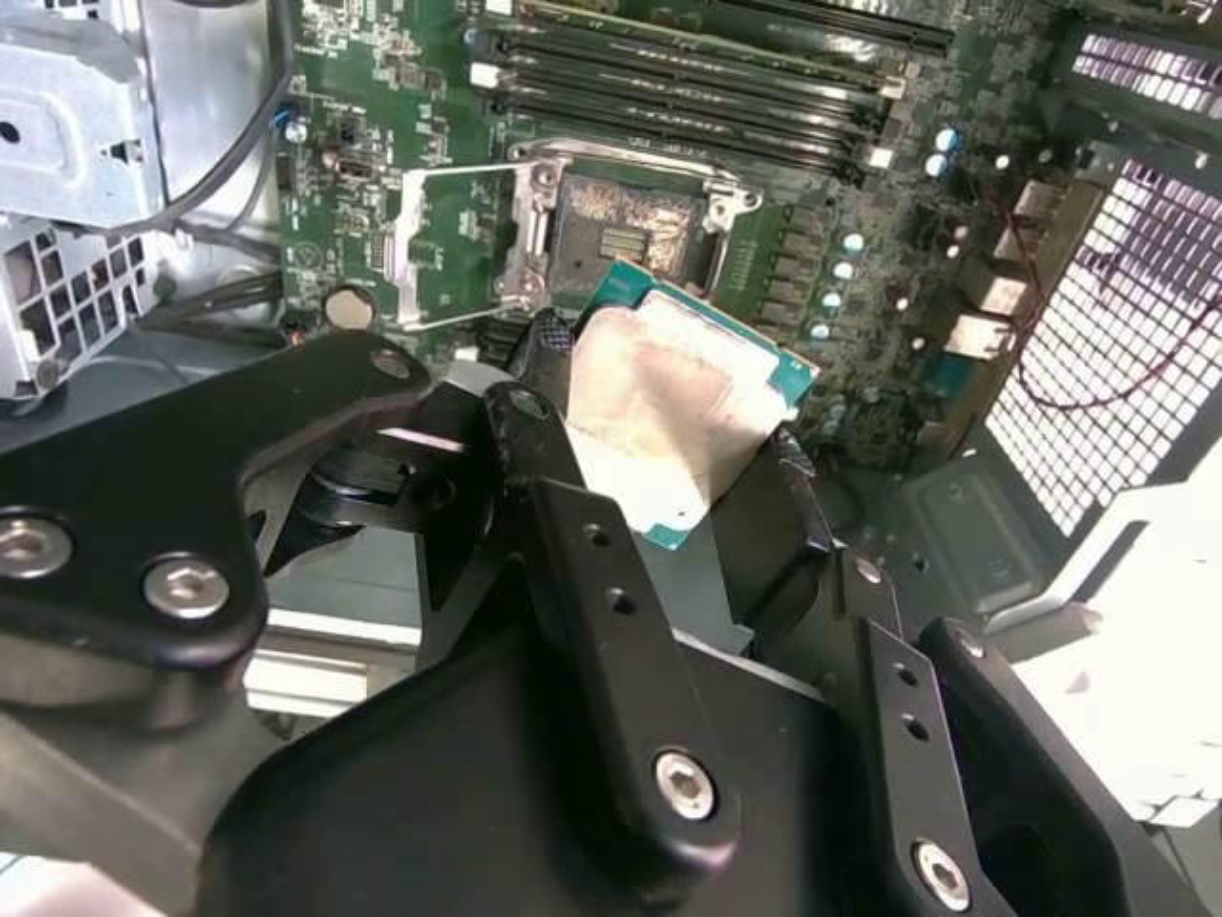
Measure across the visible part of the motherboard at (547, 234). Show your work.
True size ≈ 29.4 cm
Endpoints: (285, 234), (1003, 234)
Size in pixels = 1003 − 285 = 718 px
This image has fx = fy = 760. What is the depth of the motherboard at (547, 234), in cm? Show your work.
Depth = focal length × true size ÷ size in pixels = 760 × 29.4 ÷ 718 = 31.1 cm
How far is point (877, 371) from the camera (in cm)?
35.0
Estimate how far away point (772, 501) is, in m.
0.14
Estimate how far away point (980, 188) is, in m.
0.30
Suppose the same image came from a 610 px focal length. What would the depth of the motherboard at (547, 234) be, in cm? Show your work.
Depth = focal length × true size ÷ size in pixels = 610 × 29.4 ÷ 718 = 25.0 cm
